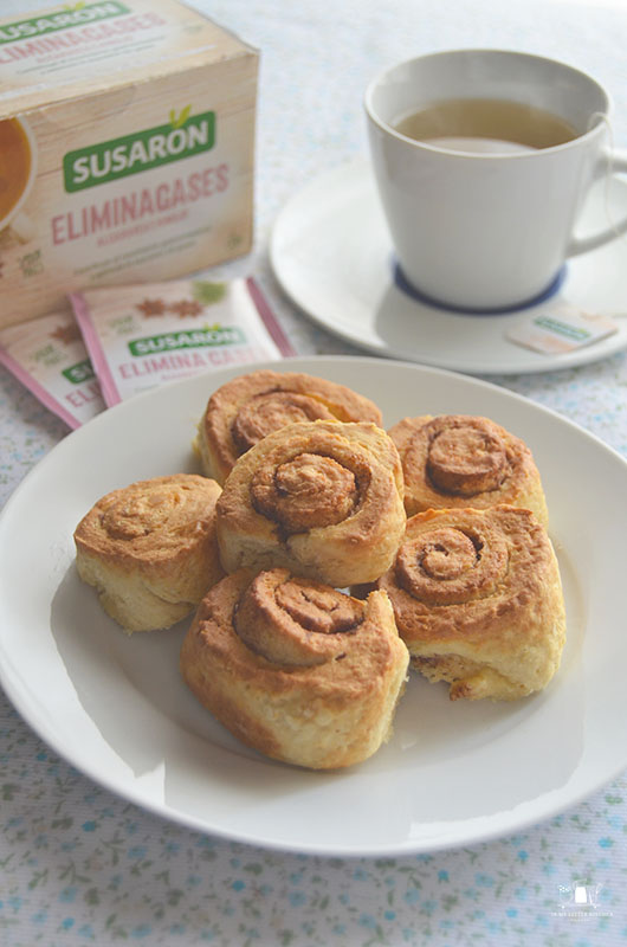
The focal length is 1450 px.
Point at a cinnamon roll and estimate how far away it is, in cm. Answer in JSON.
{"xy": [296, 667], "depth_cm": 38.8}
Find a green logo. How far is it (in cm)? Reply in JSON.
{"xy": [140, 150], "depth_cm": 51.2}
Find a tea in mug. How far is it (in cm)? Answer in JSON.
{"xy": [485, 124], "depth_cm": 53.8}
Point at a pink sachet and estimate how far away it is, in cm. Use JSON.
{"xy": [174, 332], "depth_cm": 52.8}
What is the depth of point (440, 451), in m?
0.448
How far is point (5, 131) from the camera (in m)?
0.472
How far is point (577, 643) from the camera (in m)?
0.418
